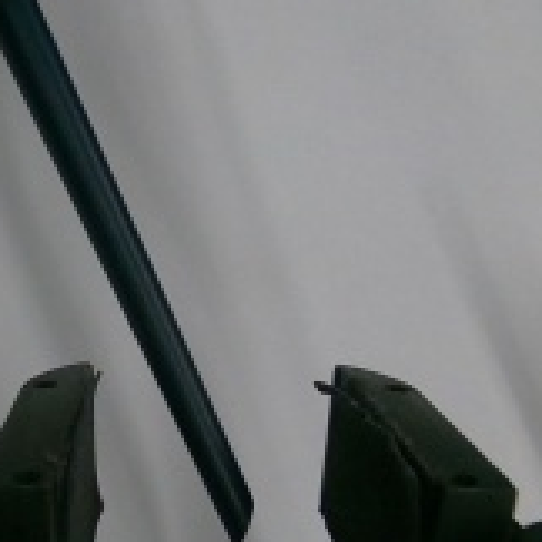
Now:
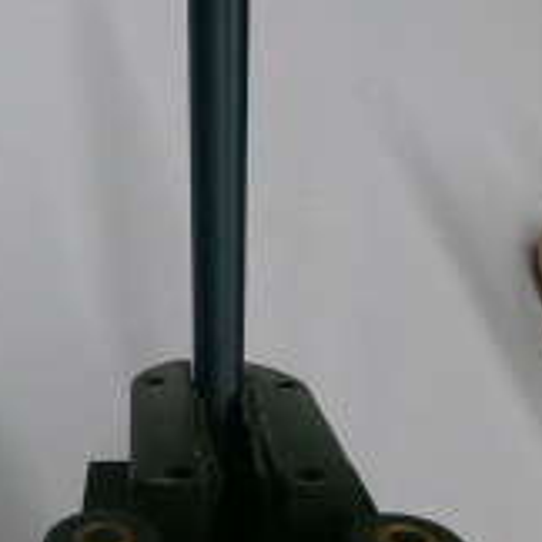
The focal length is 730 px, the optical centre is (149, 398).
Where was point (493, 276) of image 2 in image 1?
out of view
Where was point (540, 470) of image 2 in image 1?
out of view
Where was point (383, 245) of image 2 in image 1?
[442, 369]
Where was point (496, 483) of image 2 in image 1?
out of view
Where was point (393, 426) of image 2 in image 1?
out of view
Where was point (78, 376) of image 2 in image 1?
[161, 532]
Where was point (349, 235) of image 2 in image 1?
[411, 360]
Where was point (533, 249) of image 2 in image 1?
out of view
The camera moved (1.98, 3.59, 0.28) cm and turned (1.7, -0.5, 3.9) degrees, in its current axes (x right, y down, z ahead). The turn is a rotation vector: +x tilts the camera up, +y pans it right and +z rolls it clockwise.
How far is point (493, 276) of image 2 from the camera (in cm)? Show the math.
In image 1: out of view, so can't triangulate
Depth ≈ 23.0 cm
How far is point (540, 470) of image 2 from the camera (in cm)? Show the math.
In image 1: out of view, so can't triangulate
Depth ≈ 19.9 cm
